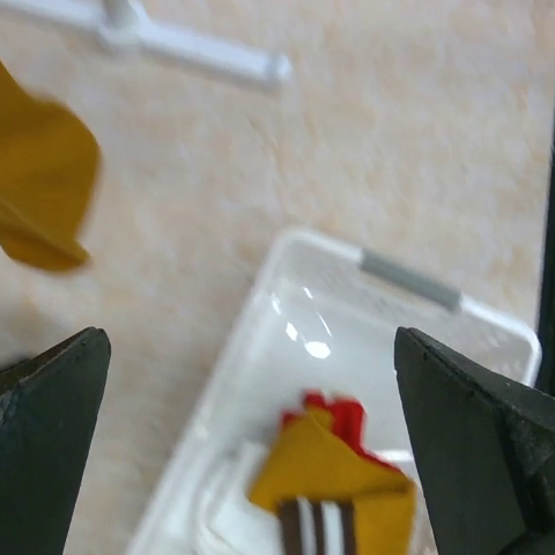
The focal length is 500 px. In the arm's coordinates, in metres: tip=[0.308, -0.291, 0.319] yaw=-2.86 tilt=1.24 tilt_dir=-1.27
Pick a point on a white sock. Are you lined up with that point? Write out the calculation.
White sock: pixel (221, 513)
Spot straight below the gripper: (263, 425)
Offset right in the picture ≈ -0.034 m
Offset up in the picture ≈ -0.068 m
Picture right, in the arm's axes = (cos(yaw), sin(yaw)) = (cos(-2.86), sin(-2.86)) = (-0.961, -0.278)
Picture up, in the arm's axes = (-sin(yaw), cos(yaw)) = (0.278, -0.961)
Move = offset right × picture right + offset up × picture up = -0.034 × (-0.961, -0.278) + (-0.068) × (0.278, -0.961) = (0.014, 0.075) m
New position = tip + move = (0.308, -0.291) + (0.014, 0.075) = (0.322, -0.216) m
Length of the move = √(0.014² + 0.075²) = 0.076 m
Lined up (within 0.02 m)? 0.076 ≥ 0.02, so no
